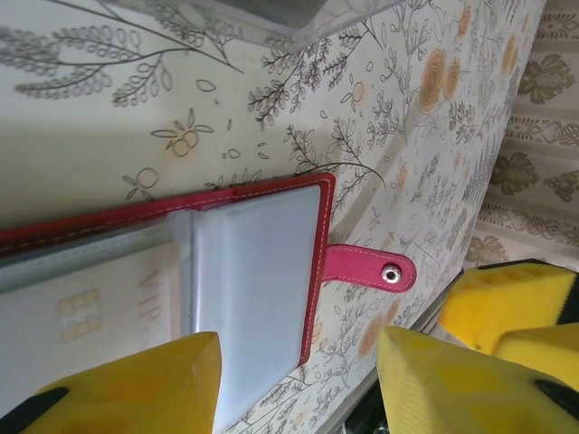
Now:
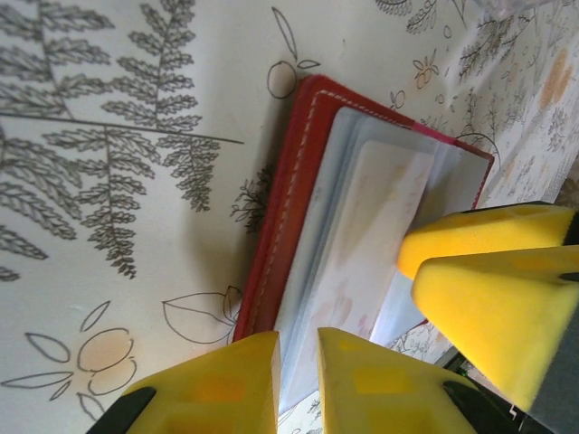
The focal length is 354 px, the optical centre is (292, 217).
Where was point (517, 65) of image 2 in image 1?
[362, 83]
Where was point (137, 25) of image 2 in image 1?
out of view
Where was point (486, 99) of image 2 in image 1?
[323, 129]
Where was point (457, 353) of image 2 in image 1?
hidden
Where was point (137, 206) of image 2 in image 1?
out of view
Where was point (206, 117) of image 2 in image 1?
out of view
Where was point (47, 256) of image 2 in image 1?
out of view
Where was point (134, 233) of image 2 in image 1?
out of view
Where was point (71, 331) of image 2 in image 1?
out of view
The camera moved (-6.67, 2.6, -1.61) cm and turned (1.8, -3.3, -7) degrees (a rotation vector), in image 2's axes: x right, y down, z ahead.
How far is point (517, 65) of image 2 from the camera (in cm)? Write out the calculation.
Same point in image 1: (362, 83)
Lens distortion: small
Without the rotation = (362, 83) rotated by (-1.8, 3.3, 7) degrees = (398, 104)
Parallax in x = 398 - 517 = -119 px
Pixels from centre = 398 - 292 = 106 px
Depth = (focal length * move right - pixels from centre * move ahead) / parallax = (354 * (-6.67) - 106 * (-1.61)) / (-119) = (-2361.18 - (-170.66)) / (-119) = -2190.52 / (-119) = 18.4 cm
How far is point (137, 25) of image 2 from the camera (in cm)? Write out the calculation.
Same point in image 1: out of view, so can't triangulate
Depth by eye ≈ 5.3 cm
